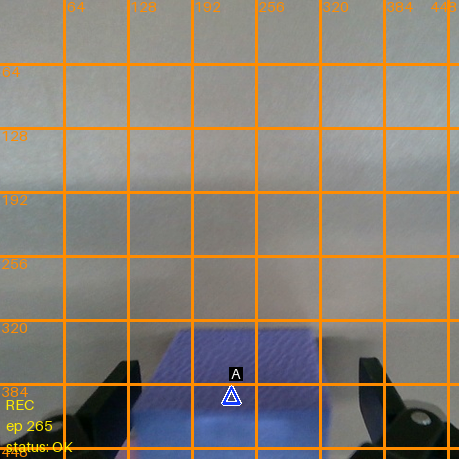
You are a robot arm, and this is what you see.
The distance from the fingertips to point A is 1.6 inches.
